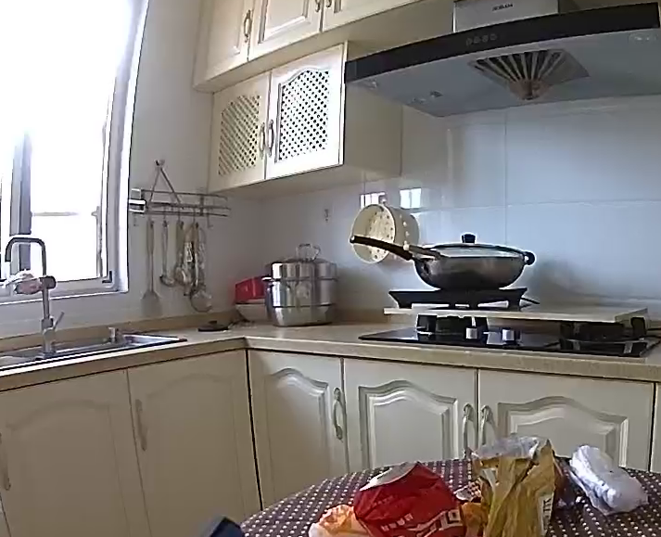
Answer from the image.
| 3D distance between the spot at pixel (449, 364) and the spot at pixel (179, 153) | 148 cm |
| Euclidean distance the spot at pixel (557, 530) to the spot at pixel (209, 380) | 131 cm |
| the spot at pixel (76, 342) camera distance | 185 cm |
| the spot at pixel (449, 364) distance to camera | 127 cm |
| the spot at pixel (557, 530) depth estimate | 49 cm |
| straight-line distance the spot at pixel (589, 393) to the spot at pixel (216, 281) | 164 cm |
